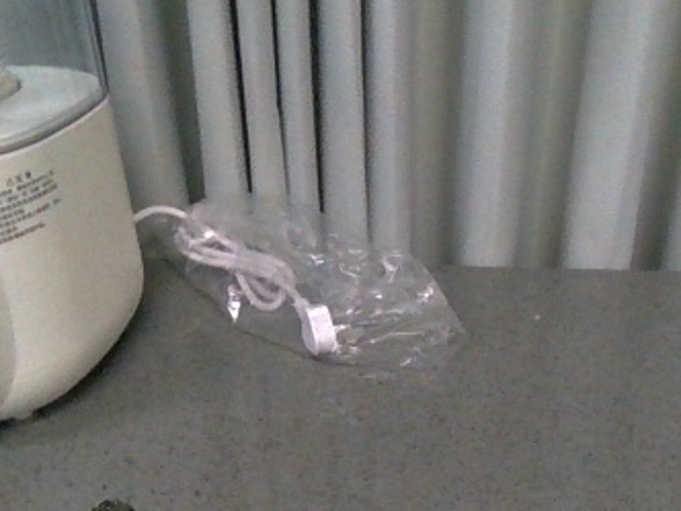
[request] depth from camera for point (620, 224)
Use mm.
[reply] It's 658 mm away.
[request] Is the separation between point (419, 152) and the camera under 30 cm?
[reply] Nope.
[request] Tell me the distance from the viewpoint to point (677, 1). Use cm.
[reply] 58.3 cm or so.
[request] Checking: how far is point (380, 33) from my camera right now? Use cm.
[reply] The camera is 59.5 cm from point (380, 33).
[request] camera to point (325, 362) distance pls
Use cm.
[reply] The camera is 54.5 cm from point (325, 362).
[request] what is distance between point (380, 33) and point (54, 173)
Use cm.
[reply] They're about 25.7 cm apart.
